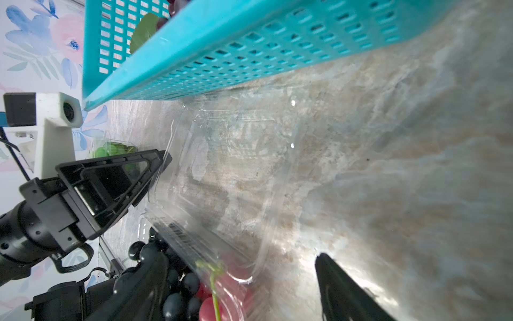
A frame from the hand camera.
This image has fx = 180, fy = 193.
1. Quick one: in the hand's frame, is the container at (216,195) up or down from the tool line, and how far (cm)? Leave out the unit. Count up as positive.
-5.3
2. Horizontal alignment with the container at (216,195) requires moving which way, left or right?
left
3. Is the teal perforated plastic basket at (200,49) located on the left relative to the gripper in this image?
Yes.
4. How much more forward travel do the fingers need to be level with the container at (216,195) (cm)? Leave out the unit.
12.5
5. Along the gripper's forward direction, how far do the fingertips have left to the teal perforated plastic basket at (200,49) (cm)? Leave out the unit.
2.6
